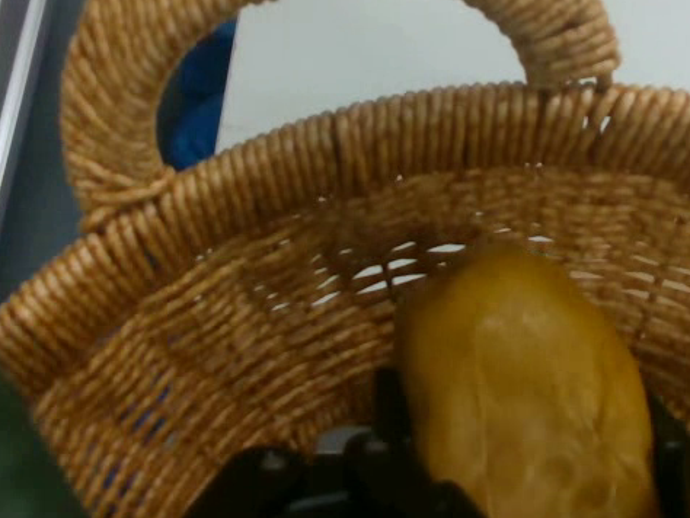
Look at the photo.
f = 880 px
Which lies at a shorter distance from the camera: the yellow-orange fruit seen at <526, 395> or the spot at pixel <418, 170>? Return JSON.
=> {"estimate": "yellow-orange fruit seen at <526, 395>"}
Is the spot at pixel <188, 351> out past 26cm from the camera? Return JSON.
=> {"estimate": false}
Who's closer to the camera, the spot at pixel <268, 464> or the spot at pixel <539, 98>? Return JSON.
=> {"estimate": "spot at pixel <268, 464>"}
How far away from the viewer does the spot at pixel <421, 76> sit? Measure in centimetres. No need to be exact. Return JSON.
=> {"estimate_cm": 27}
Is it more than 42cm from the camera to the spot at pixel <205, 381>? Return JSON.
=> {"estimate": false}
